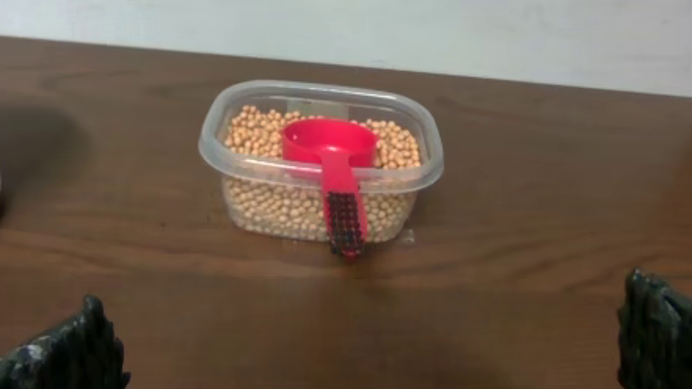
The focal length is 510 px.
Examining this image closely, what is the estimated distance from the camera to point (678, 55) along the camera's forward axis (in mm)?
619

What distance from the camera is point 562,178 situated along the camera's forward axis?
0.460 meters

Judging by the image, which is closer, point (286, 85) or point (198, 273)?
point (198, 273)

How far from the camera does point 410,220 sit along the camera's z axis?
38.9cm

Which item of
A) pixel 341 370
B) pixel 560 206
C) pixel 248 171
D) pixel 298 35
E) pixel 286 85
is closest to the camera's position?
pixel 341 370

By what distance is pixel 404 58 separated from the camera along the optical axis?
23.96 inches

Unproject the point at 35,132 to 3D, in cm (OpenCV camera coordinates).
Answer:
(-26.1, -5.2, 42.7)

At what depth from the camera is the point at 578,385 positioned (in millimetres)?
290

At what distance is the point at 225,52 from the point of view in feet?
1.956

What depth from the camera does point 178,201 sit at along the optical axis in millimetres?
377

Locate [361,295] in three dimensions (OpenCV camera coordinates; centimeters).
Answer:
(1.0, 6.3, 32.5)

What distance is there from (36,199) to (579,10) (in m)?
0.583

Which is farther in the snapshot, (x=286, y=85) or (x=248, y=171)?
(x=286, y=85)

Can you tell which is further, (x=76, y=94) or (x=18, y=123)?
(x=76, y=94)

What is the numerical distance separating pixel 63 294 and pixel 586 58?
1.984ft

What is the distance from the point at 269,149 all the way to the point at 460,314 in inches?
6.62

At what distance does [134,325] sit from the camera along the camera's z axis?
0.290 meters

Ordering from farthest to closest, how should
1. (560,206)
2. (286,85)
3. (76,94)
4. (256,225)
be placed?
(76,94), (560,206), (286,85), (256,225)

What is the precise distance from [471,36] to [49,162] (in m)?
0.460

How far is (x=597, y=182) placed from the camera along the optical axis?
462 millimetres

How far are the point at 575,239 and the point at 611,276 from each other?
40 millimetres

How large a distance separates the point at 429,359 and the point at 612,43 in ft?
1.654

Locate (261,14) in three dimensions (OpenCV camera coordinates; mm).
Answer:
(-97, -206, 570)
